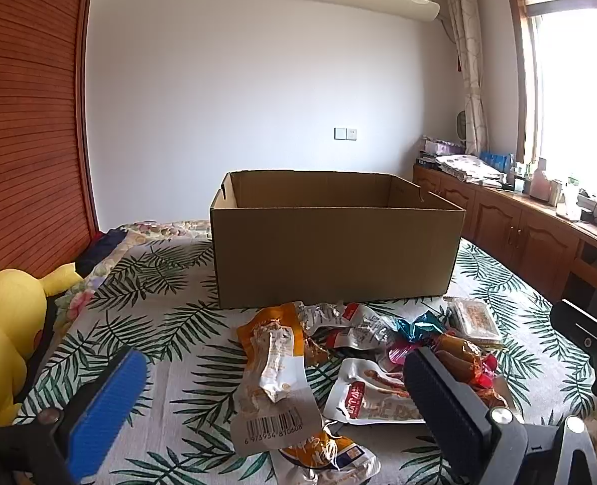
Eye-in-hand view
What's the z-distance of the spot at (x=308, y=147) from the camera, in m? Leave out the unit. -> 2.109
The spot at (x=261, y=124) from the spot at (x=36, y=390), distance, in m? Leave out the unit. -> 2.043
Which of these two is further from the camera: the spot at (x=36, y=390), the spot at (x=79, y=232)? -> spot at (x=79, y=232)
Distance from the spot at (x=216, y=442) to the spot at (x=101, y=398), in m? Leave out the unit. -> 0.156
Need to know if the spot at (x=101, y=398) is further from the camera than the spot at (x=261, y=124). Return a boolean. -> false
I'm checking: the spot at (x=138, y=213) further than 3.3 m from the camera? Return a boolean. -> false
How far does the spot at (x=216, y=442) lie from the point of view of this shot, in m? Leave out the unit. -> 0.184
What's the as-the-crow-flies distance from the spot at (x=79, y=232) to the spot at (x=138, y=213), in m? Leave out the unit. -> 1.129
